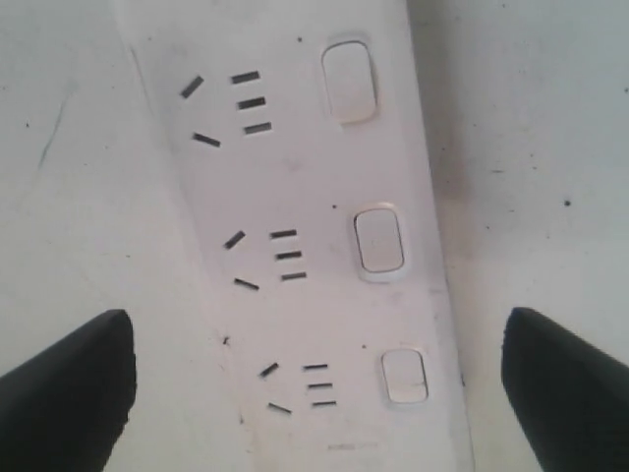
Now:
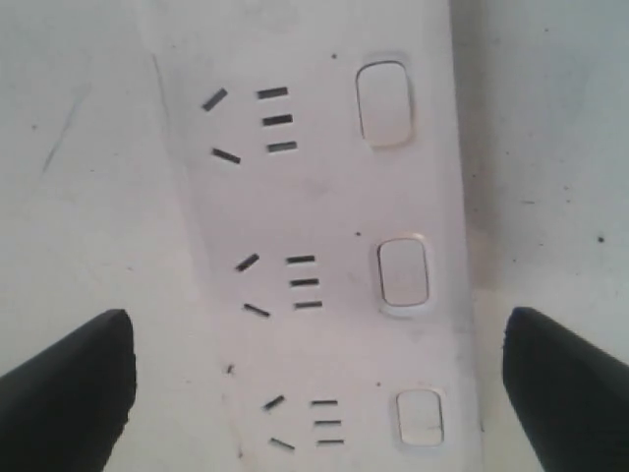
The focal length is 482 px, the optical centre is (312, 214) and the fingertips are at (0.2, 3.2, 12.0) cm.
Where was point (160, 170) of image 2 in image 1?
[150, 161]
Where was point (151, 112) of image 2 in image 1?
[137, 106]
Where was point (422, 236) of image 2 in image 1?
[393, 205]
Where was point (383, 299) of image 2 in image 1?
[362, 267]
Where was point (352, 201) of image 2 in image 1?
[326, 176]
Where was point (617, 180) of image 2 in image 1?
[580, 146]
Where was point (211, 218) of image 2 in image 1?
[197, 200]
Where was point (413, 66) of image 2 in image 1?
[374, 44]
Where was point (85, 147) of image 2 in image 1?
[76, 141]
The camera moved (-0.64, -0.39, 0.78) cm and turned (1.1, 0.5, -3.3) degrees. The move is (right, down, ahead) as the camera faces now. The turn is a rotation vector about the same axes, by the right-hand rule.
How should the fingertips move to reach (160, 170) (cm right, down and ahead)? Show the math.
Match in image 1: (150, 161)
Lens distortion: small, but the parallax is too slight for a reliable depth
Estimated depth ≈ 15.3 cm
Right of the camera = (x − centre x) × depth ÷ focal length = (160 − 312) × 15.3 ÷ 482 = -4.8 cm
Down from the camera = (y − centre y) × depth ÷ focal length = (170 − 214) × 15.3 ÷ 482 = -1.4 cm
Offset = (right, down, depth) − fingertips = (-4.8, -1.4, 15.3) − (0.2, 3.2, 12.0) = (-5.0, -4.6, 3.3) cm
Between the fingers? no
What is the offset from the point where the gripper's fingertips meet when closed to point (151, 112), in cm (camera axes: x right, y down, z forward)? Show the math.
Match in image 1: (137, 106)
Lens distortion: small
Without the rotation = (137, 106) rotated by (-1.1, -0.5, 3.3) degrees = (139, 105)
Disparity in x = 139 − 151 = -12 px
Pixels from centre = 139 − 312 = -173 px
Depth = (focal length × move right − pixels from centre × move ahead) ÷ disparity = (482 × (-0.64) − (-173) × 0.78) ÷ (-12) = (-308.48 − (-134.94)) ÷ (-12) = -173.54 ÷ (-12) = 14.5 cm
Right of the camera = (x − centre x) × depth ÷ focal length = (151 − 312) × 14.5 ÷ 482 = -4.8 cm
Down from the camera = (y − centre y) × depth ÷ focal length = (112 − 214) × 14.5 ÷ 482 = -3.1 cm
Offset = (right, down, depth) − fingertips = (-4.8, -3.1, 14.5) − (0.2, 3.2, 12.0) = (-5.0, -6.3, 2.5) cm
Between the fingers? no
